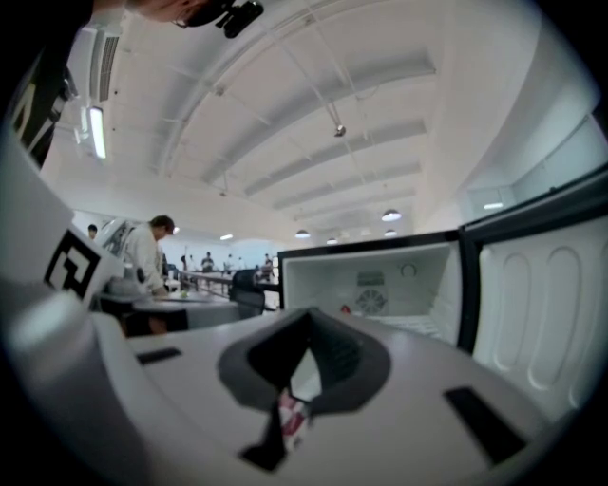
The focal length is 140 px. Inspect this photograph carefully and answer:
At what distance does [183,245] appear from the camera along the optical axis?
356.3cm

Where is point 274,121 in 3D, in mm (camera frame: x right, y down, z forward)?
(-618, -2208, 2181)

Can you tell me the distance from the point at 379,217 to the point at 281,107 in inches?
182.51

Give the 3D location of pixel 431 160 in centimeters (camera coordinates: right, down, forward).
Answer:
(299.0, -189.0, 252.5)

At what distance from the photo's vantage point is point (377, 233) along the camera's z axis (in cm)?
498.3

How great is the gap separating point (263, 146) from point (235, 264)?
11.305 feet

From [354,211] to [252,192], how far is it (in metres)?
3.528

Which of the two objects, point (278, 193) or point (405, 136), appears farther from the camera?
point (278, 193)

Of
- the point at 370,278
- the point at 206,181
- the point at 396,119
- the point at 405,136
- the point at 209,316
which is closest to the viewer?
the point at 209,316

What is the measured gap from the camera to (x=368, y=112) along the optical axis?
204.8cm

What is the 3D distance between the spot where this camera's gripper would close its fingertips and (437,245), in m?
0.256

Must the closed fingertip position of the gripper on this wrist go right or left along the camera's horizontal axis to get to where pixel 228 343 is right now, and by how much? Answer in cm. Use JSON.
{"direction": "left", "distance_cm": 2.7}

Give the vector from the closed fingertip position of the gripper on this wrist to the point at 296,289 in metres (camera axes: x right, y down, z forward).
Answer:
(-0.021, 0.085, 0.270)

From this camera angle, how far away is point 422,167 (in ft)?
10.324

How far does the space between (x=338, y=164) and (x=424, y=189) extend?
2725 millimetres

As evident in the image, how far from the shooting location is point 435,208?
9.911 ft

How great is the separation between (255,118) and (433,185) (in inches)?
169.61

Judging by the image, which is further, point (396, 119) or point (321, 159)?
point (321, 159)

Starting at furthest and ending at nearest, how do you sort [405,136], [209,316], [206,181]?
[206,181]
[405,136]
[209,316]

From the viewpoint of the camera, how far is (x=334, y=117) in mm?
1833

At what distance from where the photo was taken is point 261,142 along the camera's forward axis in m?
2.470

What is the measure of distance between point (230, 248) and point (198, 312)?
4799mm

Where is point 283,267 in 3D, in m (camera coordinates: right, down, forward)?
(-0.061, 0.071, 0.360)

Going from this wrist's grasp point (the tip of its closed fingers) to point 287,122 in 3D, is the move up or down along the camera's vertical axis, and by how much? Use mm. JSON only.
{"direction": "up", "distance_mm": 2151}

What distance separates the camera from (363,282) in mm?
445

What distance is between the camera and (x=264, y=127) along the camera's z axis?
7.414ft

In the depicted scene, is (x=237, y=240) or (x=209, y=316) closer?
(x=209, y=316)
